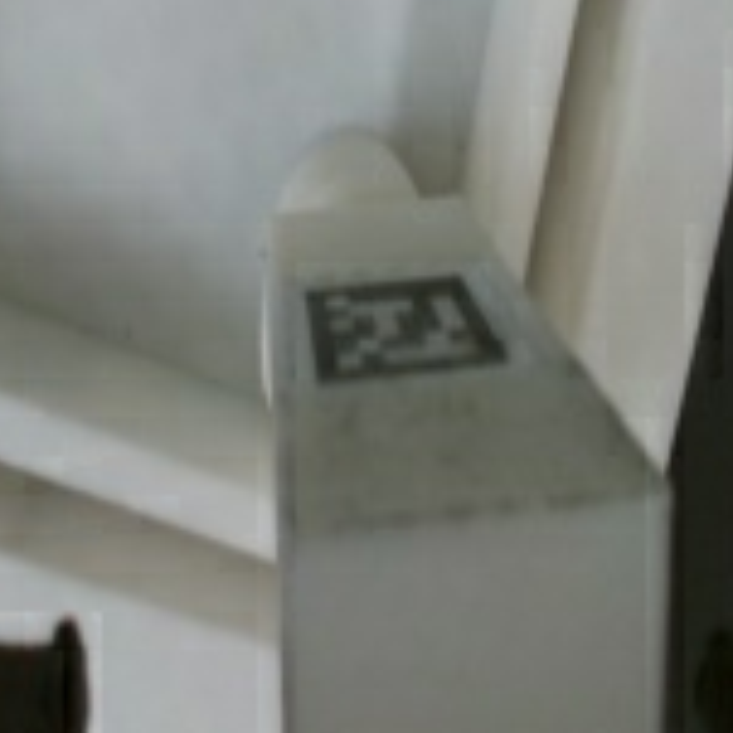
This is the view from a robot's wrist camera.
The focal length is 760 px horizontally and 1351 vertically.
Which one is closer to the lens, the surface at (604, 172) or the spot located at (458, 439), in this image?
spot located at (458, 439)
What's the camera's distance to the surface at (565, 706)? (in m) Leave out the unit.
0.065
From where this photo was taken, how far away is the surface at (463, 31)? (in m) Leave out the unit.
0.147
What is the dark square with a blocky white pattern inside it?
It is a printed square marker, like the kind cameras use for tracking.
If you measured straight from the spot located at (458, 439) to the surface at (332, 317) with a ruler, what would you get? (in m) Leave out the unit.
0.024
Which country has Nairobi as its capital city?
Nairobi is the capital of Kenya.
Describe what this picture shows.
A blurry close view of a pale, box-shaped post with a black-and-white square marker on its top, next to white surfaces and slanted pale boards.
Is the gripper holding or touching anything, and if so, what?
Nothing that can be seen.
